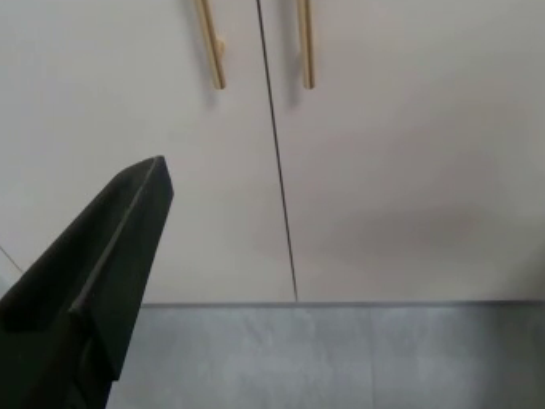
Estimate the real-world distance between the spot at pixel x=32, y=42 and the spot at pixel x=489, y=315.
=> about 78.7 cm
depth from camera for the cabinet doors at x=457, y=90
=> about 47.7 cm
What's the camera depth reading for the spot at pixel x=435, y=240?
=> about 67.0 cm
